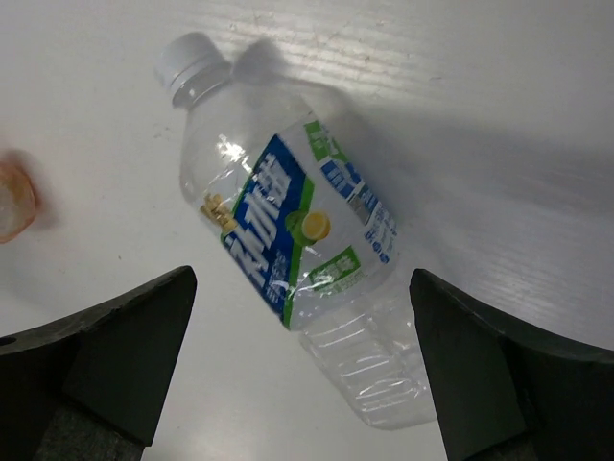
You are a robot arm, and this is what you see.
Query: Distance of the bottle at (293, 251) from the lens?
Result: 152 mm.
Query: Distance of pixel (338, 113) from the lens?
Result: 181 mm.
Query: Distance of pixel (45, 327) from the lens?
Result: 88 mm.
